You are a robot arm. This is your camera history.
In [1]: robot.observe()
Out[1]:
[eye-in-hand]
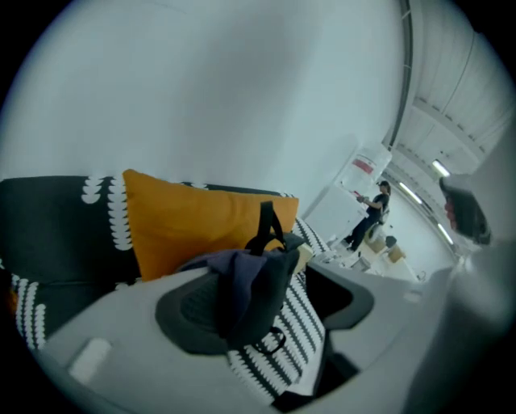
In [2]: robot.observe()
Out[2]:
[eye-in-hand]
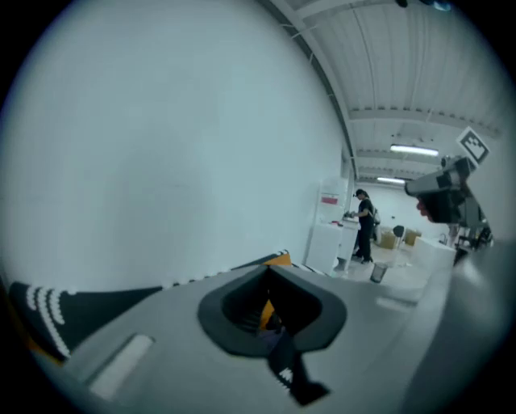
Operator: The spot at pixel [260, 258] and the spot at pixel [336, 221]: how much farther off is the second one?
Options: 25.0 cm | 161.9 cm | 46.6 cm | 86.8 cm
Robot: 46.6 cm
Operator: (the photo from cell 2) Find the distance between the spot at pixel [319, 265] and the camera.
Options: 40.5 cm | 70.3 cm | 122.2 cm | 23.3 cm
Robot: 122.2 cm
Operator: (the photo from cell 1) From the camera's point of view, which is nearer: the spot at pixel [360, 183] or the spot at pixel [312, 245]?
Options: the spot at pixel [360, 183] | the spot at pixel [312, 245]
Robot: the spot at pixel [312, 245]
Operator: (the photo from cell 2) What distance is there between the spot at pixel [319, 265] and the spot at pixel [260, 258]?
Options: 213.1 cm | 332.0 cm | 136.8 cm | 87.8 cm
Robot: 87.8 cm
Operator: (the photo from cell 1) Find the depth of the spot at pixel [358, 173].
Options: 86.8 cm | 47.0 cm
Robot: 86.8 cm
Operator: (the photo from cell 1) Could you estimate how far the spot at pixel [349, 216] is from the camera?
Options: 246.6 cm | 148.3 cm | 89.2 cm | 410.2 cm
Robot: 89.2 cm
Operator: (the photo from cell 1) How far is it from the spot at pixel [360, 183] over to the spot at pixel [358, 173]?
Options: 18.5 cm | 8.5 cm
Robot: 8.5 cm
